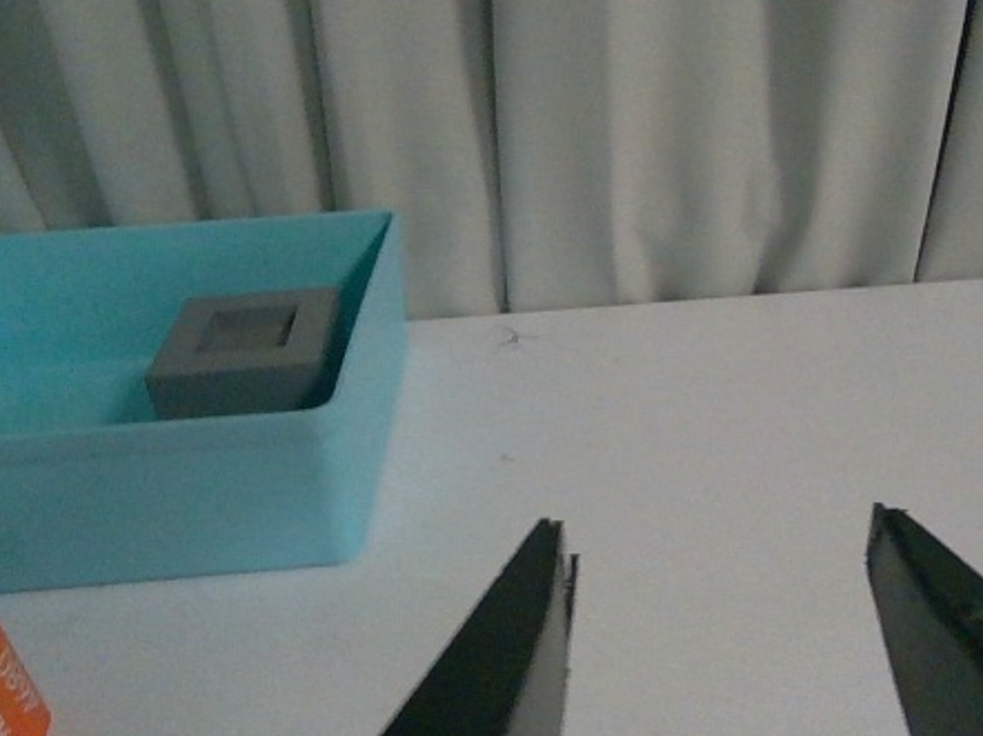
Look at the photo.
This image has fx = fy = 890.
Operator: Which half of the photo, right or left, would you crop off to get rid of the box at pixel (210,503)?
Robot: left
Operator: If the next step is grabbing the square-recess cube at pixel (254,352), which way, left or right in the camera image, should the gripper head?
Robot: left
